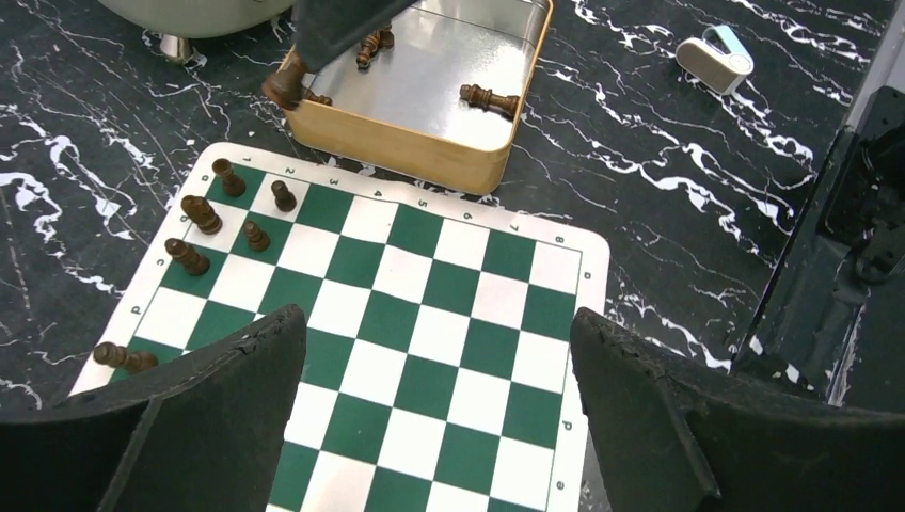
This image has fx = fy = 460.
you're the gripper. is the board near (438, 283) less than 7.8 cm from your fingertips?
no
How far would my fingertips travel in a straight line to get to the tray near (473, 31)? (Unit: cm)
37.7 cm
